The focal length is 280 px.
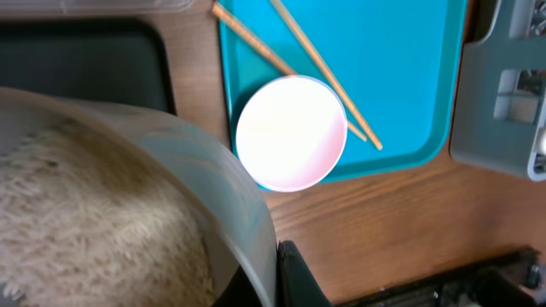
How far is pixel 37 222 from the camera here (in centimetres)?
12.1

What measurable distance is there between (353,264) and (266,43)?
1.132 ft

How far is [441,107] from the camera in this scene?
379 mm

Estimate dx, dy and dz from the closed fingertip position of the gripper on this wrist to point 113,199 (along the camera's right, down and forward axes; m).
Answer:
(-0.070, -0.014, 0.028)

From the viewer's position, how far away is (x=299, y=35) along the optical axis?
29.8cm

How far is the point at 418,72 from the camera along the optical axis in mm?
361

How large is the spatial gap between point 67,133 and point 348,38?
29.9 cm

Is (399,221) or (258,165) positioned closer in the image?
(258,165)

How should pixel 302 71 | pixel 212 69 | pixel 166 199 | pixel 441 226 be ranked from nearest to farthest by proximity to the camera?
pixel 166 199 < pixel 212 69 < pixel 302 71 < pixel 441 226

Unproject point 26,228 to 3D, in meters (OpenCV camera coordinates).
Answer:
(-0.107, 0.032, 0.119)

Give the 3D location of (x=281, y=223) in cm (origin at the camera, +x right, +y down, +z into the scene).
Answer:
(1.1, 9.1, 36.9)

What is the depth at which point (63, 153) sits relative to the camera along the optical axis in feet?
0.365

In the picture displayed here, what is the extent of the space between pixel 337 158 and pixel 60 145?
0.249 meters

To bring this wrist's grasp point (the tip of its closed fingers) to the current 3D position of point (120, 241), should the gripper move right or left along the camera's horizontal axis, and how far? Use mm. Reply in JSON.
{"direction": "left", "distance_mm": 69}

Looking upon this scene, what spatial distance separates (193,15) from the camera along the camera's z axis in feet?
0.884

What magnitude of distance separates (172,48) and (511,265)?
667mm

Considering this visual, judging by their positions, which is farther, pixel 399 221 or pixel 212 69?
pixel 399 221

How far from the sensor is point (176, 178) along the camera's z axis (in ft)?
0.221

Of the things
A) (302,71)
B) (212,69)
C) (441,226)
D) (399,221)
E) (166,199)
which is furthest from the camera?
(441,226)

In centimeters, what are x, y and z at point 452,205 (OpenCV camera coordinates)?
(29.7, 8.4, 45.6)

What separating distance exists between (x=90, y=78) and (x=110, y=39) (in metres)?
0.040

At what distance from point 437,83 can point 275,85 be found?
0.821 feet

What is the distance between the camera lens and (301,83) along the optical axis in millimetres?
269

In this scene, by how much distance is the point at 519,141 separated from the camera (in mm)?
329

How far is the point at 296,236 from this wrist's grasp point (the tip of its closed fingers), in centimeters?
29.9

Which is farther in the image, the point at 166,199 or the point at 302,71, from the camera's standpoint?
the point at 302,71

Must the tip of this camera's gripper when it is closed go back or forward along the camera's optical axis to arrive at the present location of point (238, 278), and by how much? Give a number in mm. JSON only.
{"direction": "back", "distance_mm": 29}
